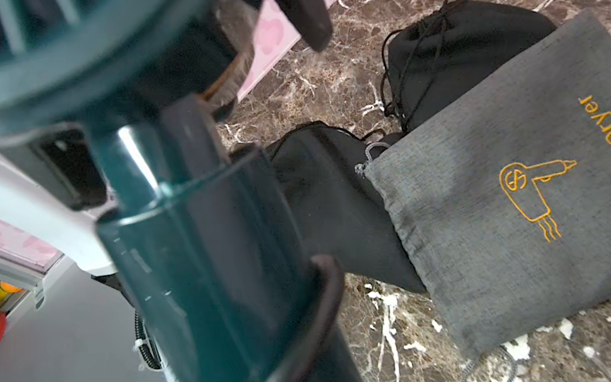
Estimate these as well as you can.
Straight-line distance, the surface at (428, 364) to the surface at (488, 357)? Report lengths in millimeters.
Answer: 52 millimeters.
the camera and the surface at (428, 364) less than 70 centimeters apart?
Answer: Yes.
